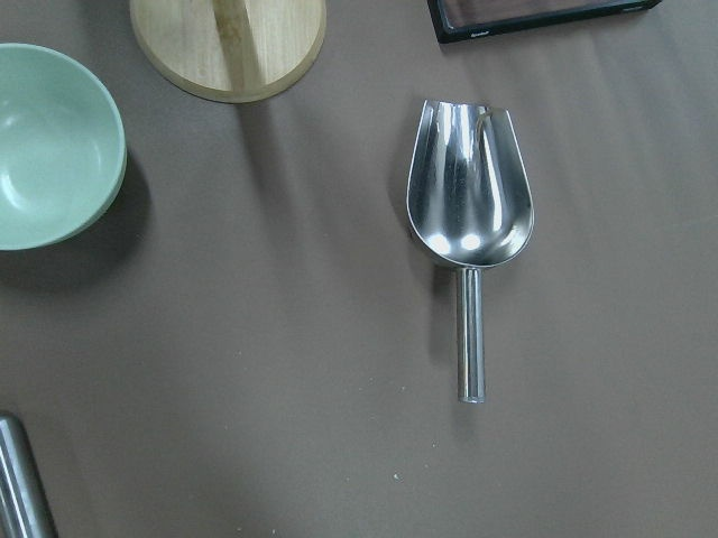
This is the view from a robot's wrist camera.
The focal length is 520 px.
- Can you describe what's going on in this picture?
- Several household items are spread out on a plain brownish-grey surface. A shiny metal scoop lies right of center, with a pale green bowl and a round wooden piece toward the upper left. A dark-edged object and a metal cylinder are only partly visible at the edges.
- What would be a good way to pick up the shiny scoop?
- Grip it around the middle of its straight cylindrical handle and keep the open side facing up.
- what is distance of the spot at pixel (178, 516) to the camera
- The camera is 14.5 inches from the spot at pixel (178, 516).
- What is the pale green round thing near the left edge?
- It looks like a smooth, empty bowl.
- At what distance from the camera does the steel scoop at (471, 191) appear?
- 15.7 inches or so.
